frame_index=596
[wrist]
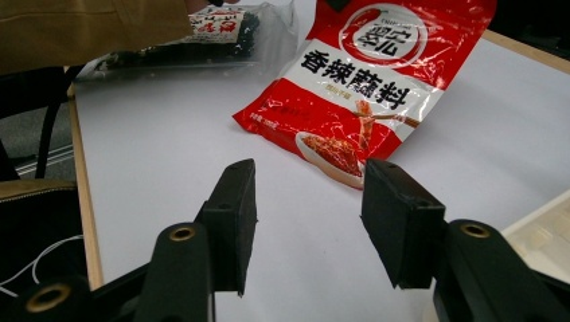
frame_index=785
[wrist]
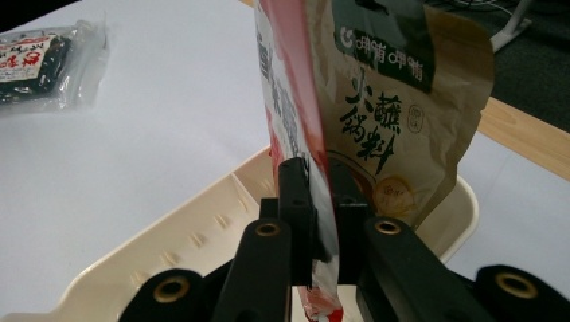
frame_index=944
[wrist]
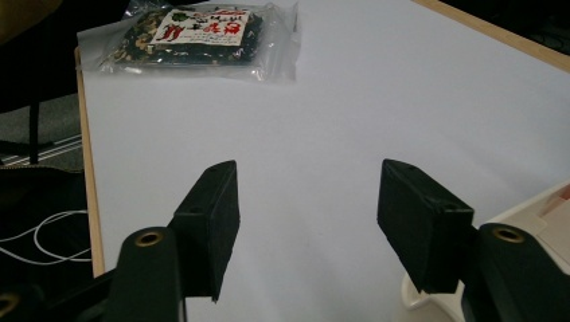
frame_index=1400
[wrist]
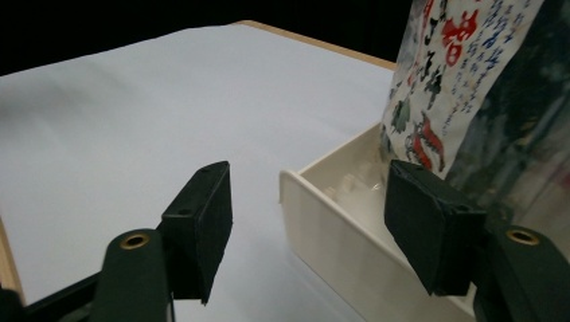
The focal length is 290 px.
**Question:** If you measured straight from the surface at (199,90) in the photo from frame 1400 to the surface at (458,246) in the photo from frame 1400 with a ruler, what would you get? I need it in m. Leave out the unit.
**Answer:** 0.412

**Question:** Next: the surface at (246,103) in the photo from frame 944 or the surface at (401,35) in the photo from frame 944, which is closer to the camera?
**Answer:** surface at (246,103) in the photo from frame 944

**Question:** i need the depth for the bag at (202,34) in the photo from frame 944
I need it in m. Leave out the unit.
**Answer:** 0.389

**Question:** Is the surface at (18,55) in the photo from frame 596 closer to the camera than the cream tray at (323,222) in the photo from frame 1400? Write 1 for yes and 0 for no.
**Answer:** 0

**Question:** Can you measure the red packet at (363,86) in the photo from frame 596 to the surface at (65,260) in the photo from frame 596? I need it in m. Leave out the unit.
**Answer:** 0.333

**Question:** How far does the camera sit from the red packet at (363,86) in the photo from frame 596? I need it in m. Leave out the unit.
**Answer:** 0.268

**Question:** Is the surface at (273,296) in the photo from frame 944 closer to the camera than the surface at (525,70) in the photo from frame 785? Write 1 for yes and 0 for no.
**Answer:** 1

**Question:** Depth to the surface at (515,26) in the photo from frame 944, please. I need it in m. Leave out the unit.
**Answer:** 1.485

